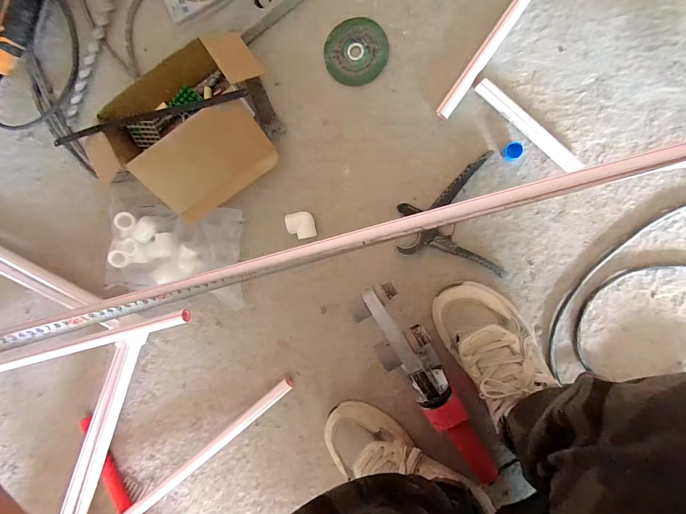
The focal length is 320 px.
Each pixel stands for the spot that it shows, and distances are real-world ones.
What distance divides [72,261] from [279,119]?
45.0cm

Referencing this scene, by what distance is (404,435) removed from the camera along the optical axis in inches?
19.32

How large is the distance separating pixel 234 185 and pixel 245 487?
1.717 feet

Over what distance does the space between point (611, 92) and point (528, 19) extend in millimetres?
153

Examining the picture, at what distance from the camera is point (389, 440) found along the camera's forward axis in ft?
1.553

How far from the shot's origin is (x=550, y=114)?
45.3cm

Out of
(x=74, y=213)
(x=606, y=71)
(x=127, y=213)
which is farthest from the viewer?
(x=74, y=213)

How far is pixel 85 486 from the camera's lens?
0.555 meters

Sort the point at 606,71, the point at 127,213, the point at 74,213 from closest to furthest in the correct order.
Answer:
the point at 606,71 → the point at 127,213 → the point at 74,213

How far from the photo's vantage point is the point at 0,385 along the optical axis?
56.4 cm

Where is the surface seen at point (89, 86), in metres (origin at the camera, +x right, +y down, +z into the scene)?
(-0.421, -0.283, 0.527)

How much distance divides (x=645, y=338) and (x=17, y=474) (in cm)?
111.2

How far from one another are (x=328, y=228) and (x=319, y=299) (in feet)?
0.388

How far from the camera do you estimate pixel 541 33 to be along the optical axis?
1.447 ft

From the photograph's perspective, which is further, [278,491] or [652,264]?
[278,491]

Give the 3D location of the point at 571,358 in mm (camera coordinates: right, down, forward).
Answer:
(347, 155, 483)

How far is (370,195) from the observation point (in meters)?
0.488

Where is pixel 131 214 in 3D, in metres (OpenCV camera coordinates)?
(-0.343, -0.069, 0.515)

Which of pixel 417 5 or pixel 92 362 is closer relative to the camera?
pixel 417 5

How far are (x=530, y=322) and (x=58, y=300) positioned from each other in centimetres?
78.0

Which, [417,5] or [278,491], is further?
[278,491]

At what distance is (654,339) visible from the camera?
0.463 metres

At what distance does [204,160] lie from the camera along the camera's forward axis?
45.1 centimetres
